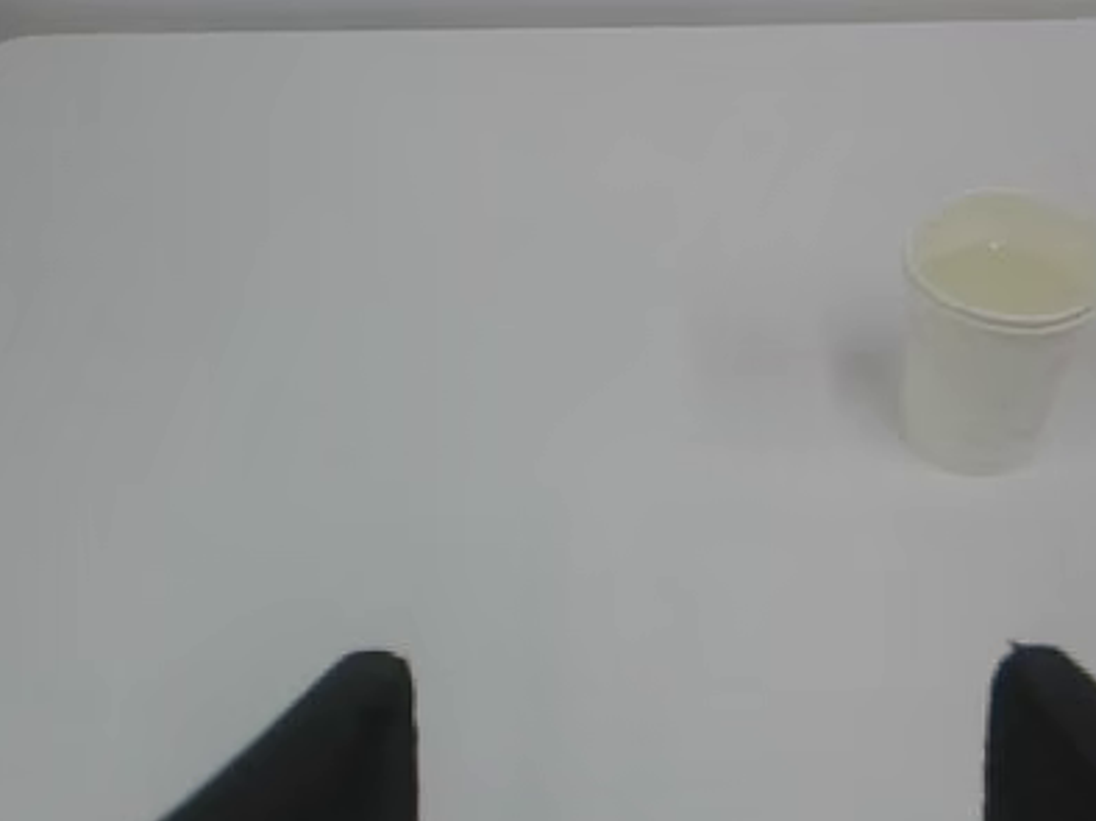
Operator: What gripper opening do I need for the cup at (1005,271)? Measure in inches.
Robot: About 2.2 inches.
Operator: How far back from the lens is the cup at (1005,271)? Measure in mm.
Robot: About 494 millimeters.
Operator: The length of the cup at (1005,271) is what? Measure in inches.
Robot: About 3.9 inches.
